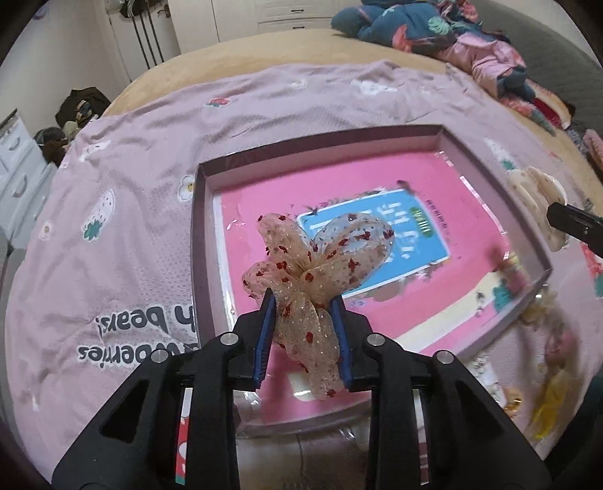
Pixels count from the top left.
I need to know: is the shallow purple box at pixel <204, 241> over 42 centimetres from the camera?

no

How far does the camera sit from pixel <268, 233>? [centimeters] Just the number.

14.1

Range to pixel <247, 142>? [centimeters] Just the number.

25.6

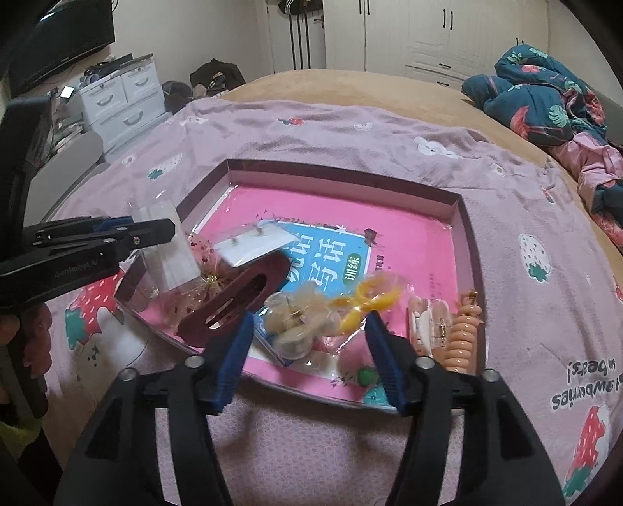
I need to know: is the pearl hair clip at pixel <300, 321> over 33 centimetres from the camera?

no

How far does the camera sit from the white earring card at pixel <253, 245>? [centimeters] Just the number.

18.8

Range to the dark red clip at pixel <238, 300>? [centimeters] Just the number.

17.5

